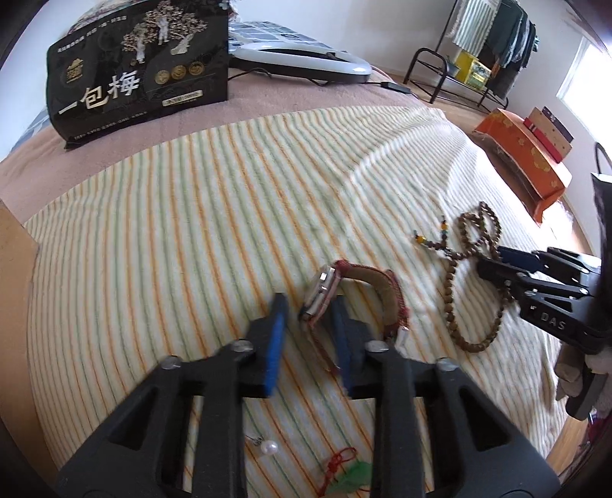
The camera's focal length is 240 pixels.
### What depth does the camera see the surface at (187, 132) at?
About 19.2 centimeters.

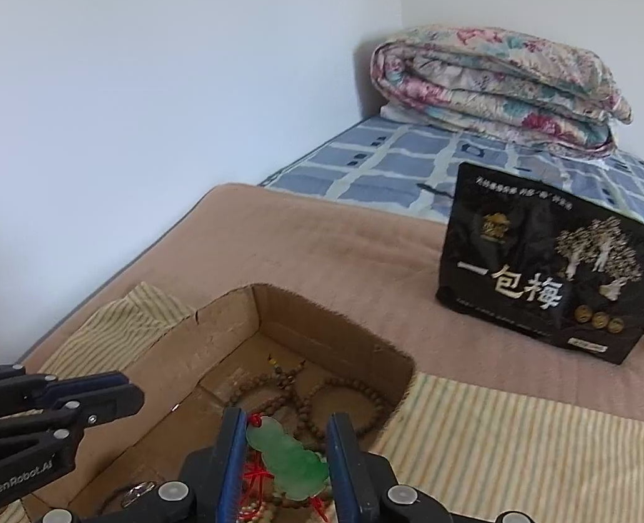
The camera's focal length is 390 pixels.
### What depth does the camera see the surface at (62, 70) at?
About 32.7 centimeters.

